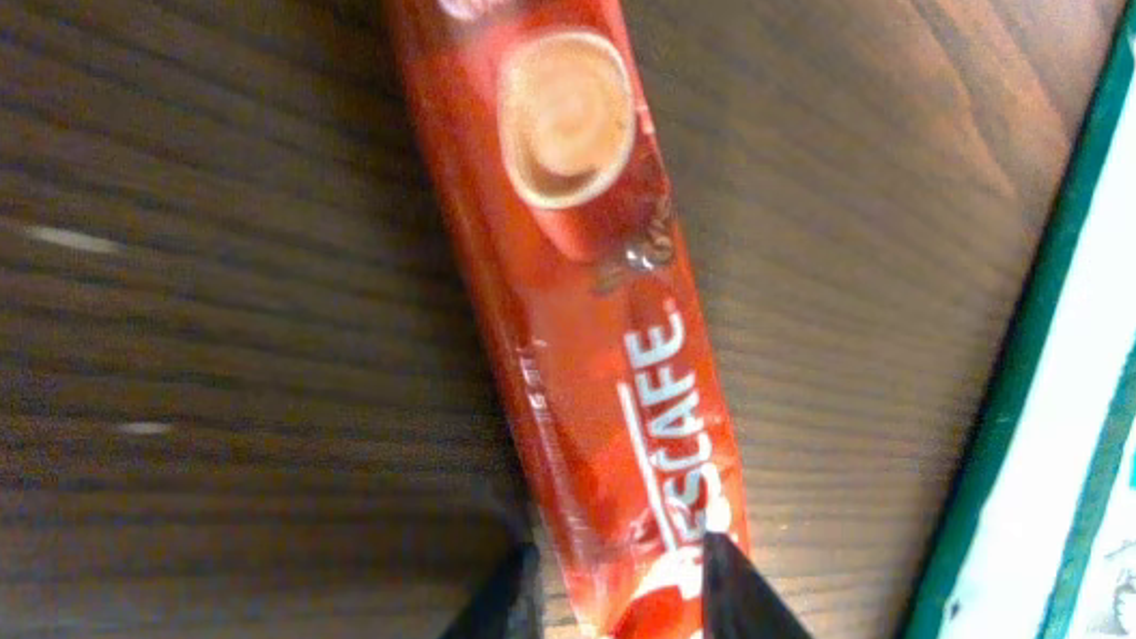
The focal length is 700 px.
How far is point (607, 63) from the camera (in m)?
0.070
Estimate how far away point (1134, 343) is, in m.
0.193
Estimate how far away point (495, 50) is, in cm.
6.5
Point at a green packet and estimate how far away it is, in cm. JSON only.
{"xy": [1126, 390], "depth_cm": 19.6}
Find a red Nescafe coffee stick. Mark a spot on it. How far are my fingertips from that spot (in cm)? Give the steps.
Where the fingertips would meet: pixel (600, 597), depth ≈ 9.5 cm
Red Nescafe coffee stick: pixel (577, 239), depth ≈ 7.3 cm
Ahead = object depth - fingertip depth = 7.3 - 9.5 = -2.2 cm
Right of the fingertips ≈ -0.2 cm
Down from the fingertips ≈ -4.5 cm
Total distance = √(ahead² + right² + down²) = √((-2.2)² + (-0.2)² + (-4.5)²) = 5.0 cm
